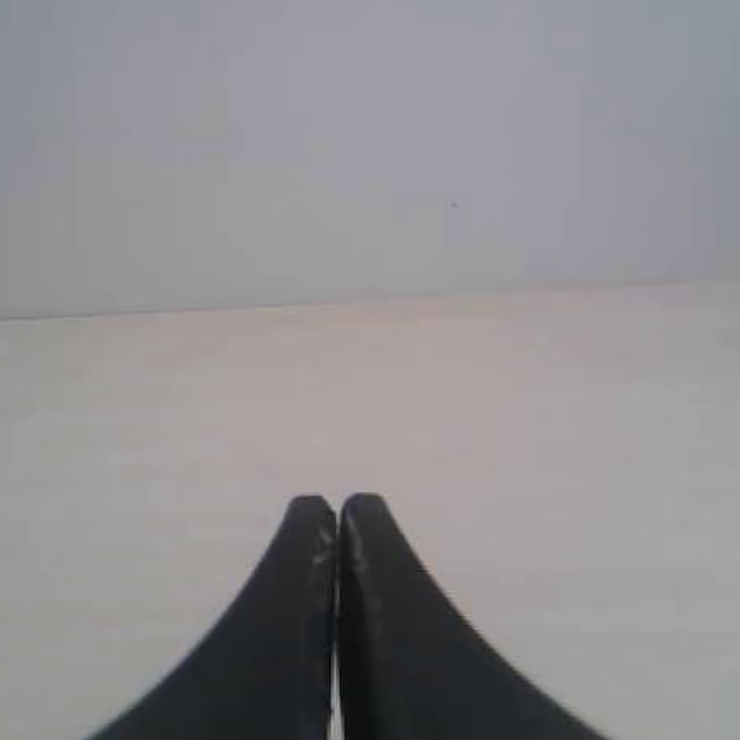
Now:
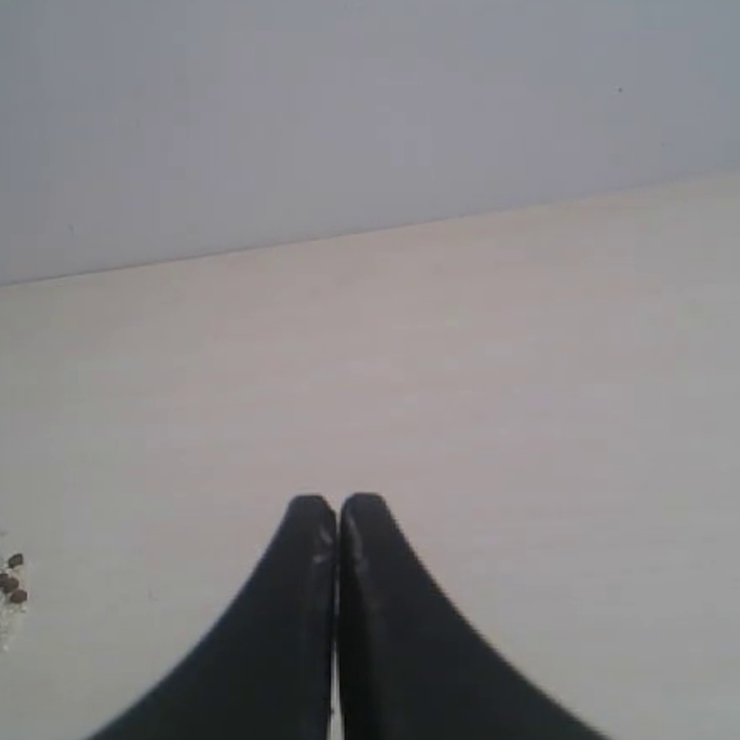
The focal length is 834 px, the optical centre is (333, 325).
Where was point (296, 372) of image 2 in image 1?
[112, 450]
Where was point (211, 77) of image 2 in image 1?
[57, 142]
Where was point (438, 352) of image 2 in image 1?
[259, 439]
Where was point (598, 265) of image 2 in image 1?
[416, 366]
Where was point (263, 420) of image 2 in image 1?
[72, 498]
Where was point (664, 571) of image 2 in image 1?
hidden
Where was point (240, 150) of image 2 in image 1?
[79, 217]
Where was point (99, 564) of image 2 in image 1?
out of view
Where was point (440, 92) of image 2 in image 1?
[284, 187]
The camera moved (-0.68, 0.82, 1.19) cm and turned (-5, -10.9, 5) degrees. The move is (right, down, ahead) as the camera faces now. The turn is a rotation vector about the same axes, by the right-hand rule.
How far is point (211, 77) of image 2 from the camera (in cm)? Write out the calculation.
Match in image 1: (57, 142)
Lens distortion: small
Corrected for the turn = (57, 142) rotated by (5, 10.9, -5) degrees = (203, 92)
Shift in y = 92 - 77 = 15 px
Pixels from centre = 92 - 325 = -233 px
Depth = (focal length · move down - pixels from centre · move ahead) / shift = (834 · 0.82 - (-233) · 1.19) / 15 = (683.88 - (-277.27)) / 15 = 961.15 / 15 = 64.1 cm
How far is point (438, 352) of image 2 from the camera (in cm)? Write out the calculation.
Match in image 1: (259, 439)
Lens distortion: small
Corrected for the turn = (259, 439) rotated by (5, 10.9, -5) degrees = (425, 365)
Shift in x = 425 - 438 = -13 px
Pixels from centre = 425 - 333 = 92 px
Depth = (focal length · move right - pixels from centre · move ahead) / shift = (834 · (-0.68) - 92 · 1.19) / (-13) = (-567.12 - 109.48) / (-13) = -676.6 / (-13) = 52.0 cm
